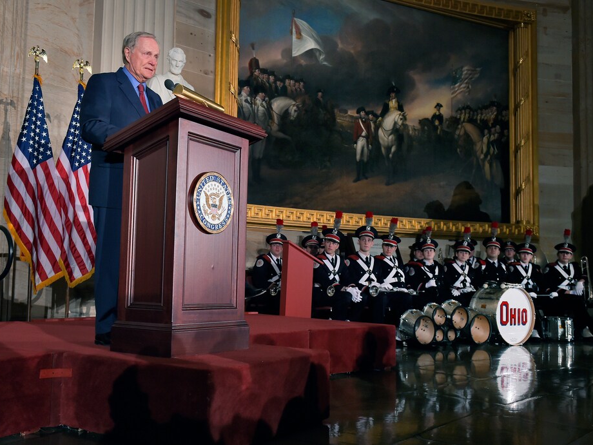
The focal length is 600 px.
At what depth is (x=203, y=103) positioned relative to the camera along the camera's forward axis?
9.02ft

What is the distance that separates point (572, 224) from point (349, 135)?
5.13 meters

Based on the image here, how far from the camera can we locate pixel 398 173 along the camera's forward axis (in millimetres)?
10586

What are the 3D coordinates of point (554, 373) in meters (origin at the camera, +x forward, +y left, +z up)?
(4.84, -2.08, -1.22)

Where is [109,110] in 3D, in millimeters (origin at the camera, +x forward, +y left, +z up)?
(3149, 974, 584)

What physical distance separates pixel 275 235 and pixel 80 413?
6.12 metres

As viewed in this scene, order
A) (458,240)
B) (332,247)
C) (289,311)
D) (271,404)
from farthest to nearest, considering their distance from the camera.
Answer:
(458,240) > (332,247) > (289,311) > (271,404)

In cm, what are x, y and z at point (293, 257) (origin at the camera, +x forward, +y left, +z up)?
(645, 3, -37)

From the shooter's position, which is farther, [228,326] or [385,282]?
[385,282]

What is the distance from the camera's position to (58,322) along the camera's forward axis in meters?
4.52

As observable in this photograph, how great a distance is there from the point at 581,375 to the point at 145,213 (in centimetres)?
384

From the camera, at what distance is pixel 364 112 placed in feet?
34.1

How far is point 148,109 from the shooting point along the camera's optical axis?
10.9 ft

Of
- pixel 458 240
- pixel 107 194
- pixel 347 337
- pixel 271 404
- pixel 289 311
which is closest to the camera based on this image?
pixel 271 404

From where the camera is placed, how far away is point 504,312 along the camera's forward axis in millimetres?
7505

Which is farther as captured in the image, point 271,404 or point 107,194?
point 107,194

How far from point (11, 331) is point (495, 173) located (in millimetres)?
9912

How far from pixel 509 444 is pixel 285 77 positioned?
7.88 m

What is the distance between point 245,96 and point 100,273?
6.43 m

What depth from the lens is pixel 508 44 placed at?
12026mm

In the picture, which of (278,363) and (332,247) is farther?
(332,247)

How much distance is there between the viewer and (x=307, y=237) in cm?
893

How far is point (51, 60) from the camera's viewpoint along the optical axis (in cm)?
721
